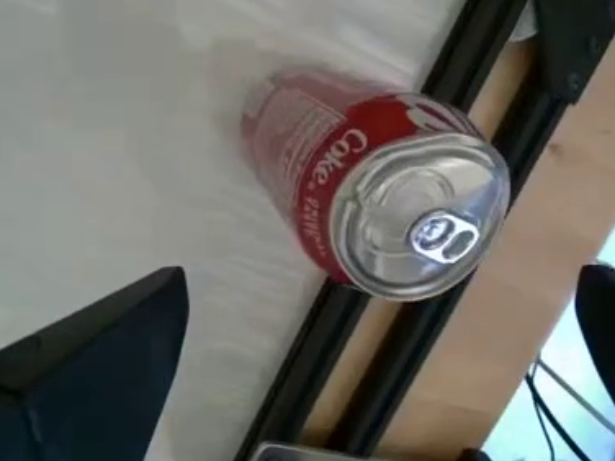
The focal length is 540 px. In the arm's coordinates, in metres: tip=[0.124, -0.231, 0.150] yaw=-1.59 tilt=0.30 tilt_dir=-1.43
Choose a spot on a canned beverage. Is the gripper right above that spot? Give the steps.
Canned beverage: pixel (383, 172)
Spot straight below the gripper: (325, 235)
Offset right in the image ≈ 0.015 m
Offset up in the image ≈ 0.018 m
Image right, in the arm's axes = (cos(yaw), sin(yaw)) = (cos(-1.59), sin(-1.59)) = (-0.019, -1.000)
Image up, in the arm's axes = (-sin(yaw), cos(yaw)) = (1.000, -0.019)
Move = offset right × image right + offset up × image up = 0.015 × (-0.019, -1.000) + 0.018 × (1.000, -0.019) = (0.018, -0.015) m
Goal = tip + move = (0.124, -0.231) + (0.018, -0.015) = (0.142, -0.246) m
Length of the move = √(0.018² + (-0.015)²) = 0.023 m
Lined up (within 0.02 m)? 0.023 ≥ 0.02, so no
